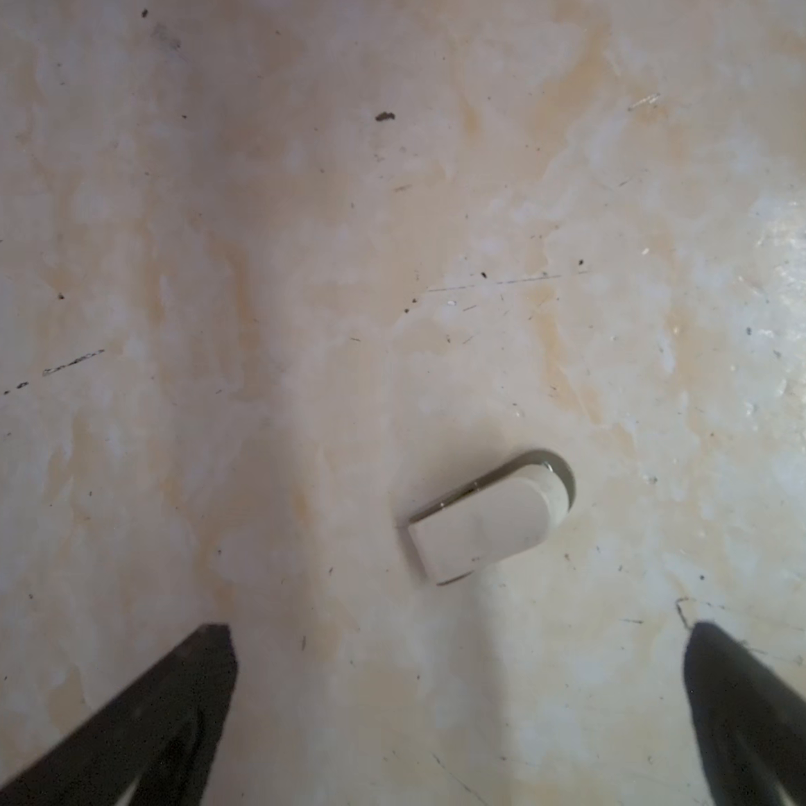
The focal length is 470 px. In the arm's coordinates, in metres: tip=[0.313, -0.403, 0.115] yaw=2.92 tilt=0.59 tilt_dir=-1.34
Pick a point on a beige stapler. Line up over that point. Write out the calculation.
Beige stapler: pixel (491, 526)
Spot straight below the gripper: (506, 561)
Gap right in the picture ≈ -0.005 m
Gap up in the picture ≈ 0.011 m
Picture right, in the arm's axes = (cos(yaw), sin(yaw)) = (cos(2.92), sin(2.92)) = (-0.976, 0.220)
Picture up, in the arm's axes = (-sin(yaw), cos(yaw)) = (-0.220, -0.976)
Move = gap right × picture right + gap up × picture up = -0.005 × (-0.976, 0.220) + 0.011 × (-0.220, -0.976) = (0.002, -0.012) m
New position = tip + move = (0.313, -0.403) + (0.002, -0.012) = (0.315, -0.415) m
Length of the move = √(0.002² + (-0.012)²) = 0.012 m
Lined up to begin with (within 0.02 m)? 0.012 < 0.02, so yes
